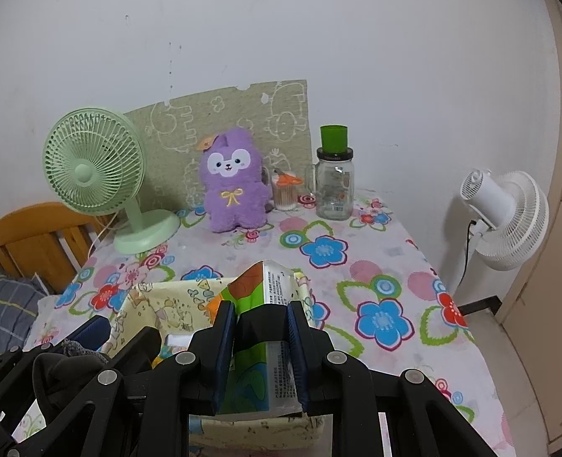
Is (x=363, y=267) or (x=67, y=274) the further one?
(x=67, y=274)

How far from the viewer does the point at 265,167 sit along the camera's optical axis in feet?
1.989

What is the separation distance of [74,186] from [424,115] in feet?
2.611

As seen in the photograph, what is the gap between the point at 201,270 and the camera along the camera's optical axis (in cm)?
42.2

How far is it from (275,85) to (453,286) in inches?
30.26

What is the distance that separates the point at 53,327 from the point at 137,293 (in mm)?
276

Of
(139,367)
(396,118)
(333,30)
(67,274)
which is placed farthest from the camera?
(67,274)

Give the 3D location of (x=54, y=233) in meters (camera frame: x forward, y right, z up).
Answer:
(0.626, -0.767, -0.002)

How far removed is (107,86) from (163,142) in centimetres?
22.4

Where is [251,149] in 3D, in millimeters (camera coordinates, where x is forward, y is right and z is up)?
(523, -59, 166)

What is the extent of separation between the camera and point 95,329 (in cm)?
11.7

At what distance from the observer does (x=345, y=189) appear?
48.7 cm

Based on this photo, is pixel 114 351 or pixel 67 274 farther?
pixel 67 274

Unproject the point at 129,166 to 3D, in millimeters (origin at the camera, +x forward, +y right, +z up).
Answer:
(382, -261, 112)

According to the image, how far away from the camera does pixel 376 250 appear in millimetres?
427

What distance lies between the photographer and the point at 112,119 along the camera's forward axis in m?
0.329

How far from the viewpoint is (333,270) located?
39.6 centimetres

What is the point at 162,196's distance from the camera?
621 millimetres

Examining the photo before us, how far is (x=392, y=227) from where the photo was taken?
0.484 m

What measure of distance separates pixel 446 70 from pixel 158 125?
749mm

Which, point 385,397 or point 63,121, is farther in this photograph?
point 63,121

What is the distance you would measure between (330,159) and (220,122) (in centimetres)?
26.9

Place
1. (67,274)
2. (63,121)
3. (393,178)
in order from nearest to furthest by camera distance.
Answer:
(63,121) → (393,178) → (67,274)
